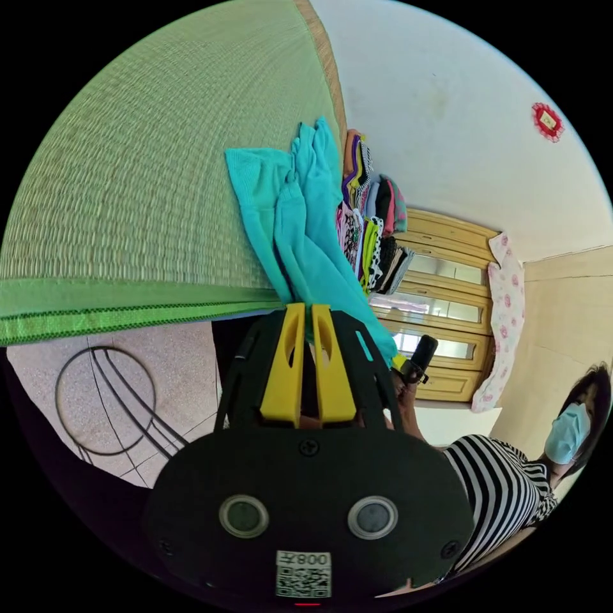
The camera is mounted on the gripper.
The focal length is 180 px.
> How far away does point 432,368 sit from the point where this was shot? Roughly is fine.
Approximately 1.7 m.
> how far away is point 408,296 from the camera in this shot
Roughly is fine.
Depth: 1.7 m.
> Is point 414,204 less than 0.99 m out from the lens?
Nope.
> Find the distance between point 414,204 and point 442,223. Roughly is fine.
I get 0.4 m.
